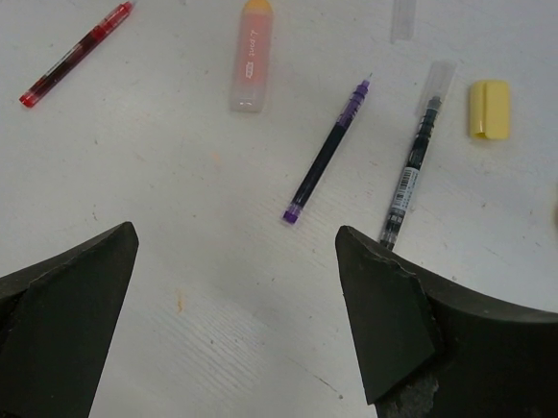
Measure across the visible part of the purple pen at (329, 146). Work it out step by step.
Physical span ≈ 11.8 cm
Edge pixels: (287, 222), (368, 79)
Span in pixels = sqrt((368 - 287)^2 + (222 - 79)^2) = 164 px
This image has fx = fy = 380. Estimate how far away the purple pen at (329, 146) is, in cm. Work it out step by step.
Depth = focal length * physical span / span in pixels = 380 * 11.8 / 164 = 27.3 cm
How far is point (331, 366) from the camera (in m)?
0.243
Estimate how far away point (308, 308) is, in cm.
25.1
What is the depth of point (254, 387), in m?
0.245
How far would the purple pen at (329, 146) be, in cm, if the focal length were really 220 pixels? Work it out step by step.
Depth = focal length * physical span / span in pixels = 220 * 11.8 / 164 = 15.8 cm
